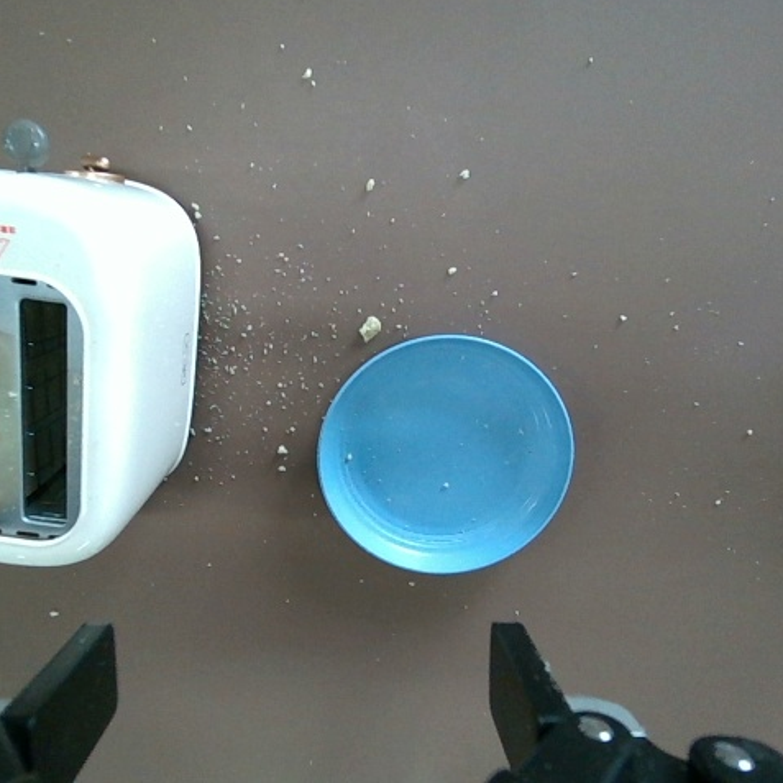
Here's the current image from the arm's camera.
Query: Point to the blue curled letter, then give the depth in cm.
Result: I can't find the blue curled letter in this picture.
Query: If I want the fingers aimed exactly at the white toaster at (119, 340), how do I shift them without going forward, in cm? Answer in a sentence.
Result: The gripper is lined up with the white toaster at (119, 340) once it moves 11.0 cm left and 7.6 cm up.
